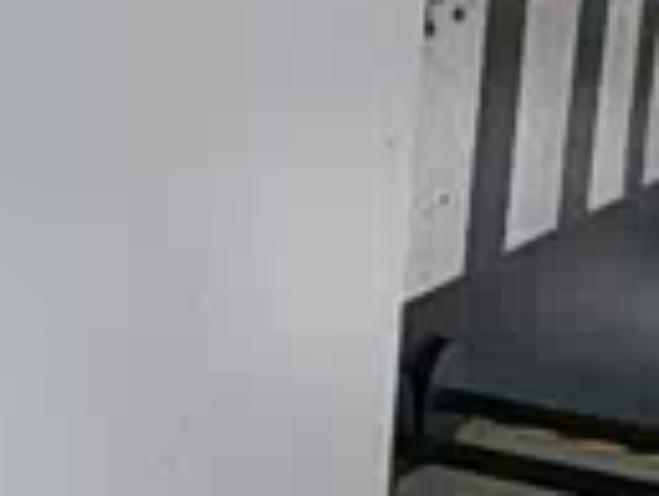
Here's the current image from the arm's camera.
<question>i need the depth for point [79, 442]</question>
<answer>About 41.3 centimetres.</answer>
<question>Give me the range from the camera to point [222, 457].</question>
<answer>About 50.1 centimetres.</answer>
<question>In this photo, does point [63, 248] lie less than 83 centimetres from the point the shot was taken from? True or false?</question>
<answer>True.</answer>
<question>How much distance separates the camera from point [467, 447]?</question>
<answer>About 241.3 centimetres.</answer>
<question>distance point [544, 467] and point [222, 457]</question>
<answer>About 194.4 centimetres.</answer>
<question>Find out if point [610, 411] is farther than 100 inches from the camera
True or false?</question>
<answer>True.</answer>
